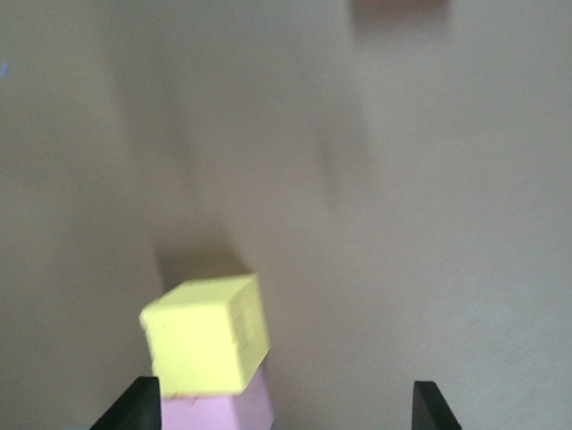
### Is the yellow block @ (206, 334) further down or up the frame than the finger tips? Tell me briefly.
The yellow block @ (206, 334) is further up in the frame.

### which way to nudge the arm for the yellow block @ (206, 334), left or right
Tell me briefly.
From what I can see, left.

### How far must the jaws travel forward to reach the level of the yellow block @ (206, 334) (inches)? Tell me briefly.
Something like 3.8 inches.

